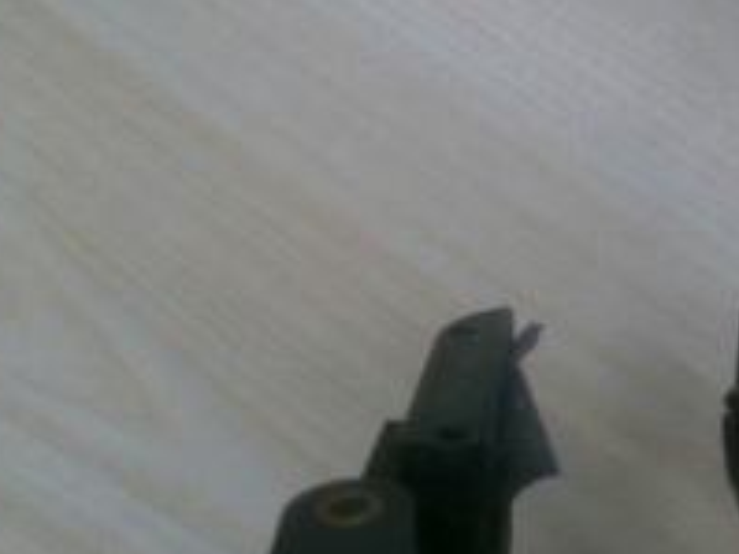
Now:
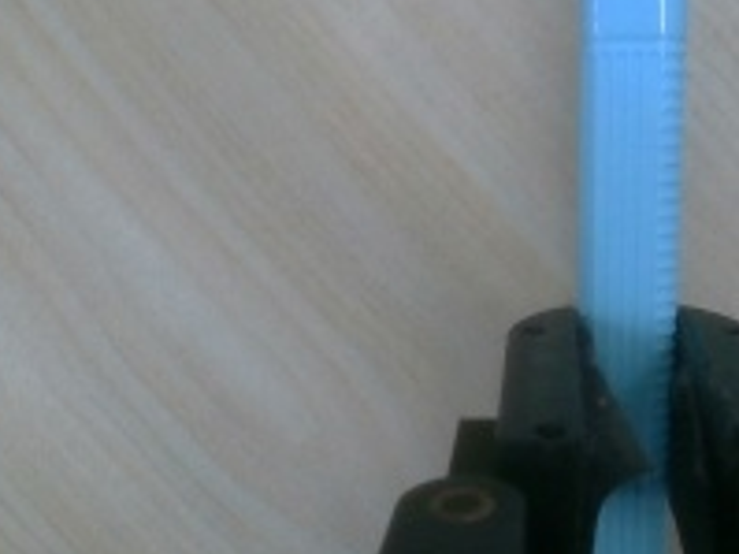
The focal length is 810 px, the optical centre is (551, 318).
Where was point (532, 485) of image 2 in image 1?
on the gripper
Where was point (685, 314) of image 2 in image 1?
on the gripper
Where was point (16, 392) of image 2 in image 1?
out of view
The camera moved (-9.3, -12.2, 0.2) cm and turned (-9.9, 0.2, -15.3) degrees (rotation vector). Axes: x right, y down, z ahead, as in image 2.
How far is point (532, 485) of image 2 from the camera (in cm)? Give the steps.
Same point in image 1: it moves with the camera, so can't triangulate
Depth by eye ≈ 7.0 cm
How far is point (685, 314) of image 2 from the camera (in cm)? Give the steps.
Same point in image 1: it moves with the camera, so can't triangulate
Depth by eye ≈ 9.1 cm
